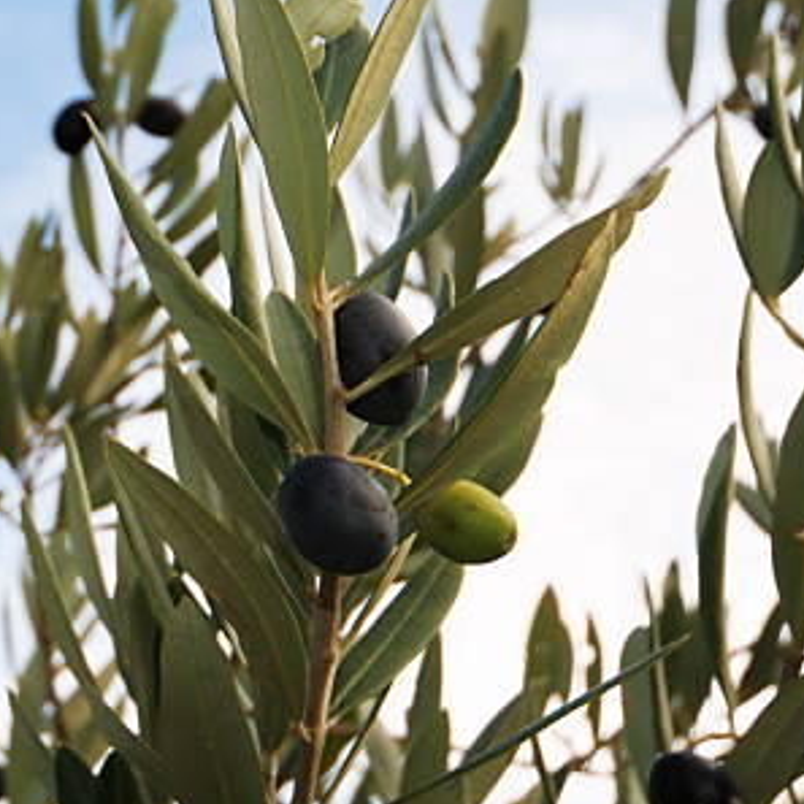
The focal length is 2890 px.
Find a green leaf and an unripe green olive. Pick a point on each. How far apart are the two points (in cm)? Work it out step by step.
Green leaf: pixel (285, 117), depth ≈ 42.6 cm
Unripe green olive: pixel (466, 523), depth ≈ 44.5 cm
Difference in the image plane ≈ 6.8 cm
Depth difference = 44.5 − 42.6 = 1.9 cm
Distance = √(difference in the image plane² + depth difference²) = √(6.8² + 1.9²) = 7.1 cm
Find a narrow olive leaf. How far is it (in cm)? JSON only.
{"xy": [499, 745], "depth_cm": 44.2}
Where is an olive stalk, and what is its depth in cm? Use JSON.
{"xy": [315, 661], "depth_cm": 44.9}
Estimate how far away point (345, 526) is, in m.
0.42
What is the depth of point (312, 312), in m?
0.44
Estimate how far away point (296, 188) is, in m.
0.43
